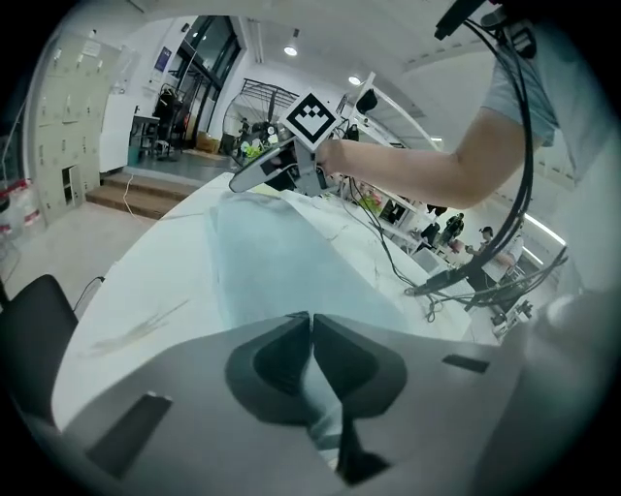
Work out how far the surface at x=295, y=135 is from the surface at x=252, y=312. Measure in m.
0.219 meters

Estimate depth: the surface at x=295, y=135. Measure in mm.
170 millimeters

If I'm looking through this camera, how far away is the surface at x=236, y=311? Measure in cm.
12.1 centimeters

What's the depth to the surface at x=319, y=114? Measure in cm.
15.7 centimeters

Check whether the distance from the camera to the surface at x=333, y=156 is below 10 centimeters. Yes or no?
no

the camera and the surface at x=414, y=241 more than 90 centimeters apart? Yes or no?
yes

